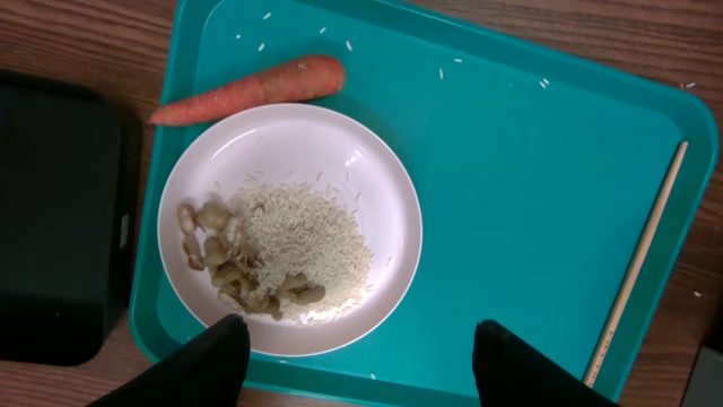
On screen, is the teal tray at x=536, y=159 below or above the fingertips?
Above
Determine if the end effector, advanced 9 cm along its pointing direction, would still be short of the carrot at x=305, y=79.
Yes
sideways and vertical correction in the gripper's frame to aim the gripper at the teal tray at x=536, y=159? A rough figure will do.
Right by 14 cm, down by 2 cm
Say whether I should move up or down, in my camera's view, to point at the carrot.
Up
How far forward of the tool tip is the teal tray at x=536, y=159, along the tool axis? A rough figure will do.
20 cm
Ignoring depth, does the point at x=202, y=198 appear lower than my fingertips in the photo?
No
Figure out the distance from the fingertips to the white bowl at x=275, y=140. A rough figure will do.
19 cm
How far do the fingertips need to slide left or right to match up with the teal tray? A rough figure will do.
Right by 14 cm
